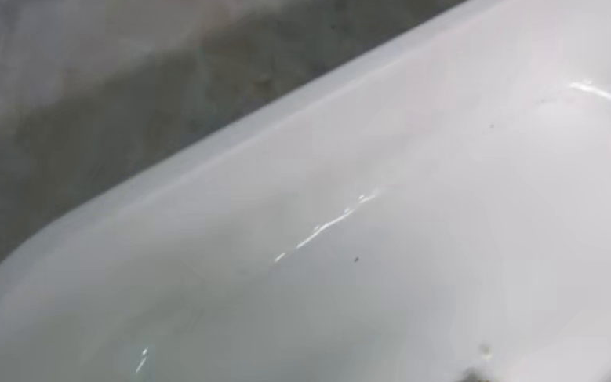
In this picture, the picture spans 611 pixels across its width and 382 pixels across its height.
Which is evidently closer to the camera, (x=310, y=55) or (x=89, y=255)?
(x=89, y=255)

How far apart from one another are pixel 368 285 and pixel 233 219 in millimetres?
47

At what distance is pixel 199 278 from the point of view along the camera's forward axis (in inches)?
6.90

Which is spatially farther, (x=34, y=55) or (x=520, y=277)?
(x=34, y=55)

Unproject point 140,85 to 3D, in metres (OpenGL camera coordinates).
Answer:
(-0.049, 0.030, -0.201)

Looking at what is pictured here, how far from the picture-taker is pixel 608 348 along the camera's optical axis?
17.4 cm

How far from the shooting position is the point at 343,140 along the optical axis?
17.0 centimetres

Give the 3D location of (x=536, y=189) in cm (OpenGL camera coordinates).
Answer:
(8.7, 0.2, -18.9)

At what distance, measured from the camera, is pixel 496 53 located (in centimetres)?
18.3

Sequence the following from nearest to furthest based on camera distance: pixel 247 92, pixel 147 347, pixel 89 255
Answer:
pixel 89 255 → pixel 147 347 → pixel 247 92

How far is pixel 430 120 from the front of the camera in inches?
7.43

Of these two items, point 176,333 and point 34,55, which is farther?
point 34,55

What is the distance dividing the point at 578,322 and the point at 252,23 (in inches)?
6.14

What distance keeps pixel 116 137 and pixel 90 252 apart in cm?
7.2

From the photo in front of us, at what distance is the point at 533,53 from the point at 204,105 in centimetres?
11.8

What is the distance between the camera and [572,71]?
19.9cm

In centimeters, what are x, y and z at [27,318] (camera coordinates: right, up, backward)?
(-5.2, -2.5, -12.4)

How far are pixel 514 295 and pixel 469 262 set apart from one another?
2.1 centimetres

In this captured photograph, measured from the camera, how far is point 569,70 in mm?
199

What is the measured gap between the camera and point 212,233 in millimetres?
164

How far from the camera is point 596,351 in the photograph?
0.173 m

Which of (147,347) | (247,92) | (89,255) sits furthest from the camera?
(247,92)

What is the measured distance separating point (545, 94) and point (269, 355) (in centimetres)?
13.7
